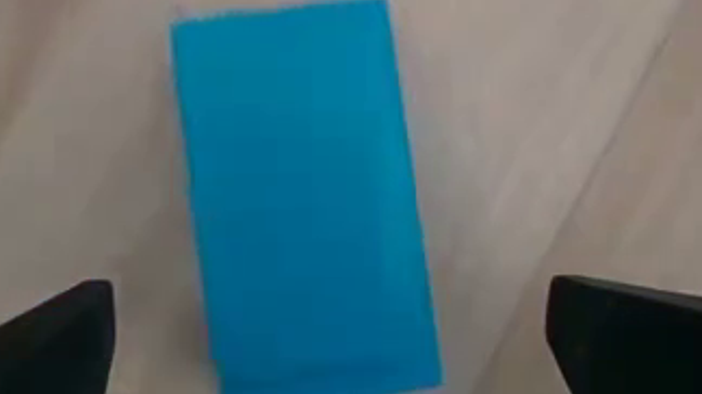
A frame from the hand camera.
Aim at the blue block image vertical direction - Up.
